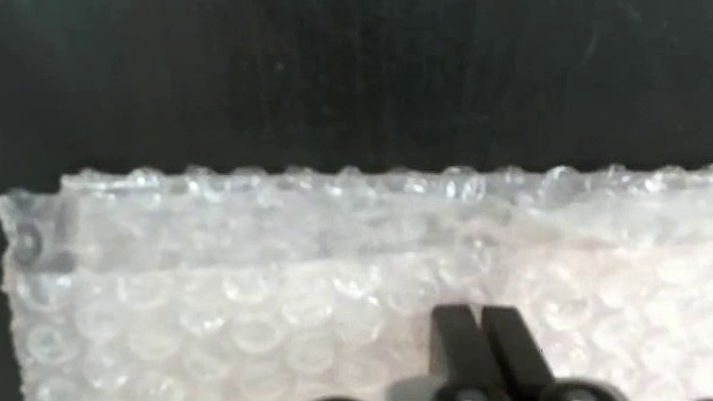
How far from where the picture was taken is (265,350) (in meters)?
0.182

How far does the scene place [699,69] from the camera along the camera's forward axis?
172mm

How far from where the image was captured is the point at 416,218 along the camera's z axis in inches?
6.83

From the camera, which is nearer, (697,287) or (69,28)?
(69,28)

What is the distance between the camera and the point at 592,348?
0.610 feet

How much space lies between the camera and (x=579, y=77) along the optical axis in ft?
0.561

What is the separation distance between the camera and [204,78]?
16.6cm

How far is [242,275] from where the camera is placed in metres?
0.176

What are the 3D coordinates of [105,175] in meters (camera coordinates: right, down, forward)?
(-0.052, -0.005, 0.173)

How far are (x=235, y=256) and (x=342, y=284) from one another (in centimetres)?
2.3

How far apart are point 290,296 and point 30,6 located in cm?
7.6

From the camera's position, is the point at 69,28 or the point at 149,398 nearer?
the point at 69,28

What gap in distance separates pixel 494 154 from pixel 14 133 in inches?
3.84

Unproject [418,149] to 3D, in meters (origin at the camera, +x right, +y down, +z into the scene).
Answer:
(0.013, -0.010, 0.175)

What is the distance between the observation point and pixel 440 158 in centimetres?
17.7

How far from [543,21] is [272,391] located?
96 mm

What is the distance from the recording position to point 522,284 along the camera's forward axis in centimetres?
17.9

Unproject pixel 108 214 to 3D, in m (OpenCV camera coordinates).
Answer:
(-0.051, 0.003, 0.171)
